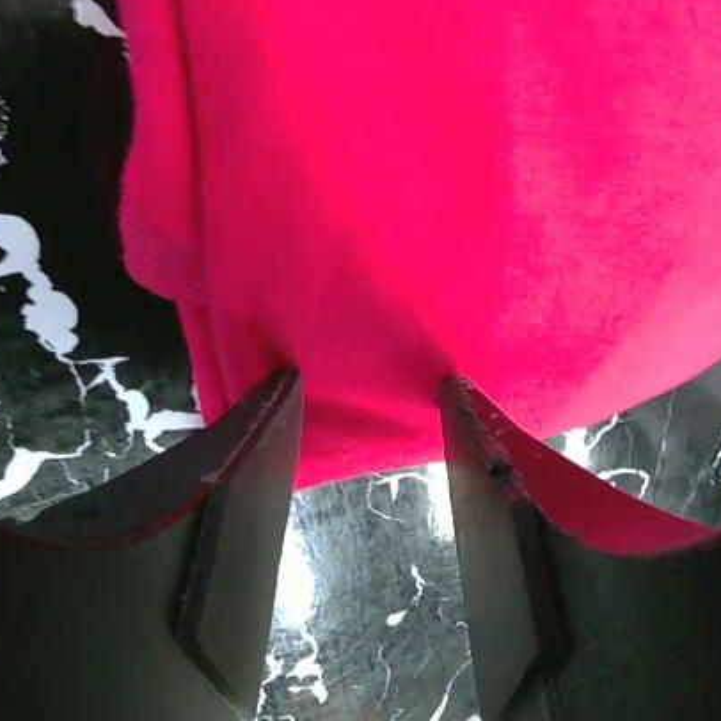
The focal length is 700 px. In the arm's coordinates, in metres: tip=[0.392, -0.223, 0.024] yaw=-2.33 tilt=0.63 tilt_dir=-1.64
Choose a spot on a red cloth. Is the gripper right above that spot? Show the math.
Red cloth: at (551, 135)
Where the gripper would land: (364, 391)
Gap right in the picture ≈ 0.040 m
Gap up in the picture ≈ 0.052 m
Picture right, in the arm's axes = (cos(yaw), sin(yaw)) = (cos(-2.33), sin(-2.33)) = (-0.688, -0.725)
Picture up, in the arm's axes = (-sin(yaw), cos(yaw)) = (0.725, -0.688)
Move = gap right × picture right + gap up × picture up = 0.040 × (-0.688, -0.725) + 0.052 × (0.725, -0.688) = (0.010, -0.065) m
Goal = tip + move = (0.392, -0.223) + (0.010, -0.065) = (0.402, -0.288) m
Distance to move = √(0.010² + (-0.065)²) = 0.066 m
Lined up (within 0.02 m)? 0.066 ≥ 0.02, so no
